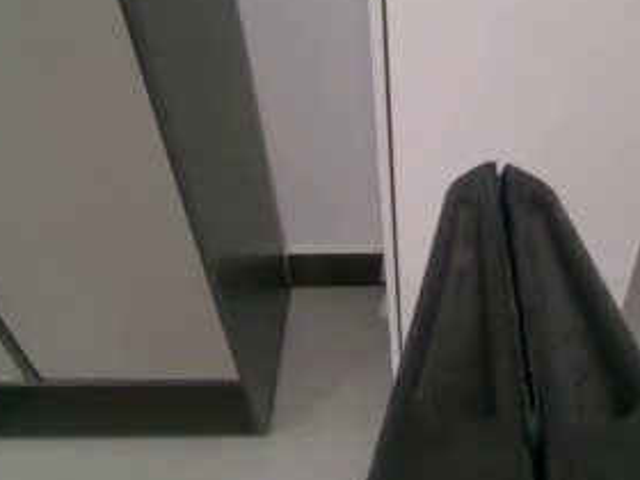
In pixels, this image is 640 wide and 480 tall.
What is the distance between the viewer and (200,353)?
0.85 m

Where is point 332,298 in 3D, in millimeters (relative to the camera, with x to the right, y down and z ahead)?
(21, 86, 1127)

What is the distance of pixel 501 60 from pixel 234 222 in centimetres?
36.8

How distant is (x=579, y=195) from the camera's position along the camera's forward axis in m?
0.64

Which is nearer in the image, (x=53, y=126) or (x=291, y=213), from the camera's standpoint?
(x=53, y=126)

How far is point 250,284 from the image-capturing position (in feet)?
2.91

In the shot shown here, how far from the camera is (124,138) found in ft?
2.06

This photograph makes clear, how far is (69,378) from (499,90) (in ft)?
1.99

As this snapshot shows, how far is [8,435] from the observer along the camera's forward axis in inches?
40.54

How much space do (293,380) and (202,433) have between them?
135mm

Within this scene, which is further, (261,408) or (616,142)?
(261,408)

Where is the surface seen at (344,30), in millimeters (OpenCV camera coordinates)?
(28, -235, 847)

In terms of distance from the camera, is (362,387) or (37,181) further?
(362,387)

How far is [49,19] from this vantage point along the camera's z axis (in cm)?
55.3

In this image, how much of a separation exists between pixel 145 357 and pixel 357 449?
29.4 centimetres

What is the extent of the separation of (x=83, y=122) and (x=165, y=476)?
0.53m

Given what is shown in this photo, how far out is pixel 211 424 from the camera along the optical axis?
3.238 feet

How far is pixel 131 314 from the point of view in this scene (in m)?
0.81

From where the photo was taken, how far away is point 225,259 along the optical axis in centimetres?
78.2

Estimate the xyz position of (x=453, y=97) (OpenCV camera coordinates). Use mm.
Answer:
(103, -110, 572)

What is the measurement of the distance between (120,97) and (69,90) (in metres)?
0.04
